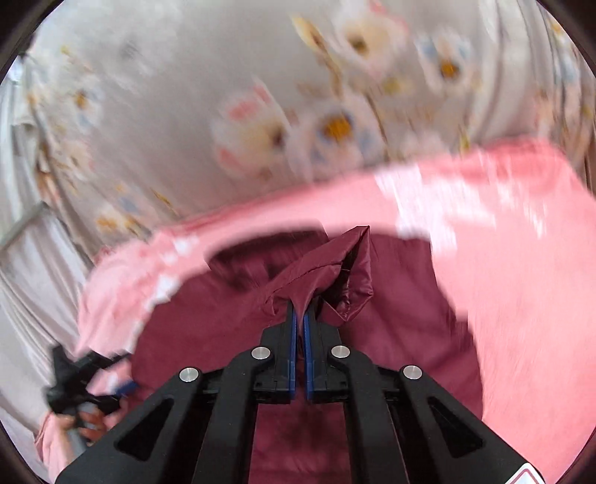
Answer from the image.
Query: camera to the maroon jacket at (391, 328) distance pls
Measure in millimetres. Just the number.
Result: 238
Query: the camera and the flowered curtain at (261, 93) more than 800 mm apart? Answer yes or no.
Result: No
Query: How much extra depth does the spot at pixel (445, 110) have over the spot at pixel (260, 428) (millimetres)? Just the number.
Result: 177
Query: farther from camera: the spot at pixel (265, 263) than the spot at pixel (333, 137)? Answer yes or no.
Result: No
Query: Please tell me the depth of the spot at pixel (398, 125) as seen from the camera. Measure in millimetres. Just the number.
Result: 429
